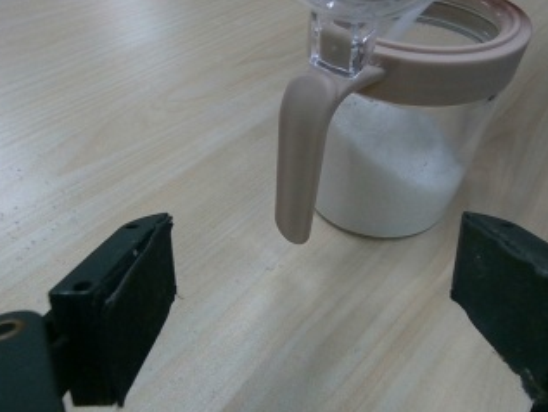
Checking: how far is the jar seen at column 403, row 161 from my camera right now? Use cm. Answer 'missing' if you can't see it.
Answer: Approx. 15.2 cm
